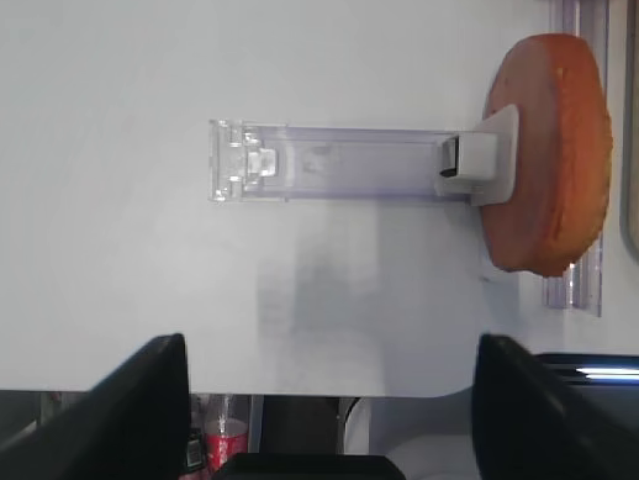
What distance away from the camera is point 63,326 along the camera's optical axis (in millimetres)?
291

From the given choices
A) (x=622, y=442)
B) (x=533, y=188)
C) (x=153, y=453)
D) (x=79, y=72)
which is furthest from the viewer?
(x=79, y=72)

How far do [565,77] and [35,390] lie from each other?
0.268 meters

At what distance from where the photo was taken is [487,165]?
0.815ft

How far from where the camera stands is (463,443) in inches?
18.45

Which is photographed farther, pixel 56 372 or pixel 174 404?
pixel 56 372

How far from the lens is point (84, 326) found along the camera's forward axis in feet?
0.956

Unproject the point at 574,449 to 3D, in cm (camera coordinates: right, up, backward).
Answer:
(3.2, -2.6, -7.8)

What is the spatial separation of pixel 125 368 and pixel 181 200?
195mm

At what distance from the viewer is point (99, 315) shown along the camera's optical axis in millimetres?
291

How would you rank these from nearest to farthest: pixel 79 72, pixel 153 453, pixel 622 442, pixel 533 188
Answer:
pixel 622 442 < pixel 153 453 < pixel 533 188 < pixel 79 72

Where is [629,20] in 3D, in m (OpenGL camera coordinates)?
(0.151, 0.107, -0.291)

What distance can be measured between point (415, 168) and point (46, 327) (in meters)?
0.191

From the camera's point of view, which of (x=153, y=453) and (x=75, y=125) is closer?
(x=153, y=453)

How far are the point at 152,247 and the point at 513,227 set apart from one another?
165 millimetres

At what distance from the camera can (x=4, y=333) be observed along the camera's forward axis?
291mm

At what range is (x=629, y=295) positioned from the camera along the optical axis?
299 mm

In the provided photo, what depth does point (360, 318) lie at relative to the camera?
29.5 centimetres

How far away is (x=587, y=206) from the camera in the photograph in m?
0.199

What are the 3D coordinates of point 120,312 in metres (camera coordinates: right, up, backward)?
(-0.095, -0.035, -0.292)

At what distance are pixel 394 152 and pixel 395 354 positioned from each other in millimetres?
99

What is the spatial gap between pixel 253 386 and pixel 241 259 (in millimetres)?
61

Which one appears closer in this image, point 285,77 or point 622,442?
point 622,442
